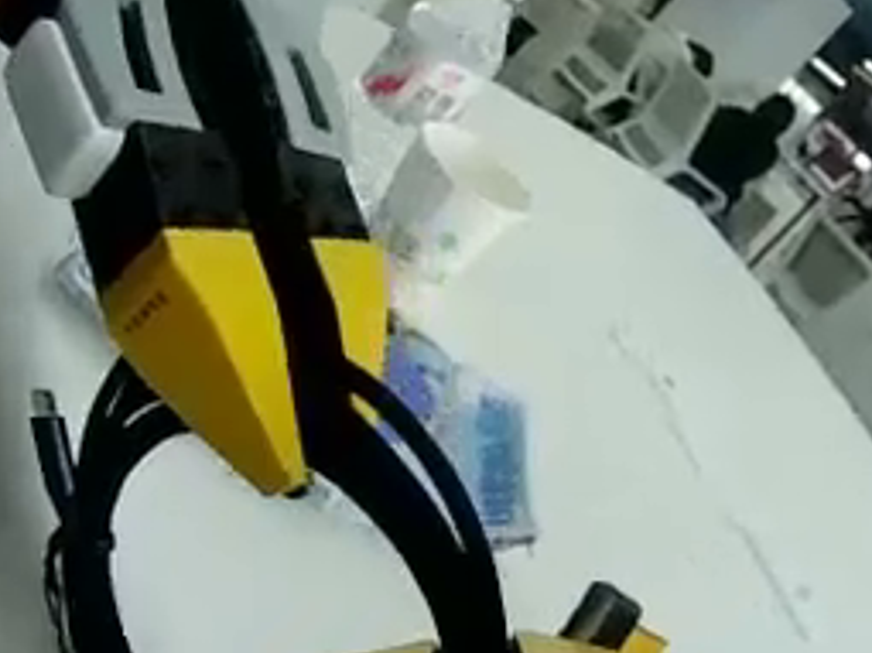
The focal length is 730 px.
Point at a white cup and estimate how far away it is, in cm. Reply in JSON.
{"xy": [453, 203], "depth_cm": 34.3}
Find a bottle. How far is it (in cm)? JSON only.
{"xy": [439, 59], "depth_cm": 37.6}
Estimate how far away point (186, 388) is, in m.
0.115
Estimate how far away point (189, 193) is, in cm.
11.4
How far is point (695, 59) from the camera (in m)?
3.155
